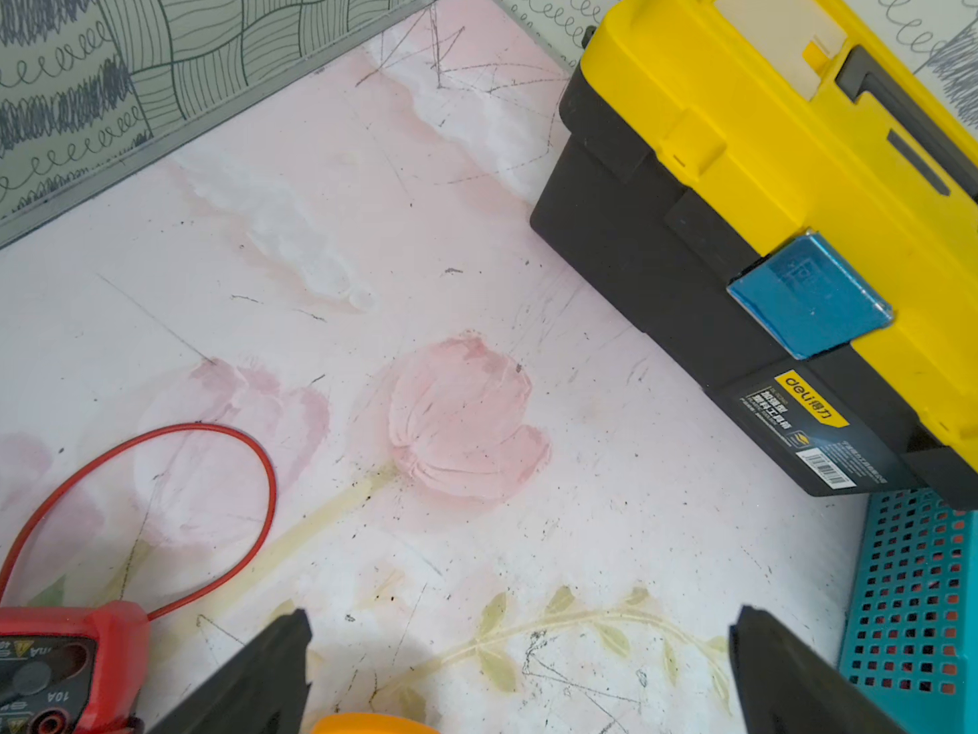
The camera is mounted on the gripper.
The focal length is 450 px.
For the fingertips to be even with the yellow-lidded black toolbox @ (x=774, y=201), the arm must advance 7.2 inches.
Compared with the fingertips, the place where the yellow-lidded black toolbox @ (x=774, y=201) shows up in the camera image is higher.
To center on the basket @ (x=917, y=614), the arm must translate right.
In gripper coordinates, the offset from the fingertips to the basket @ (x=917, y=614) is 10.4 inches right, 7.0 inches down and 5.6 inches forward.
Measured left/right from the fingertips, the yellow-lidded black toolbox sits 5.1 inches right.
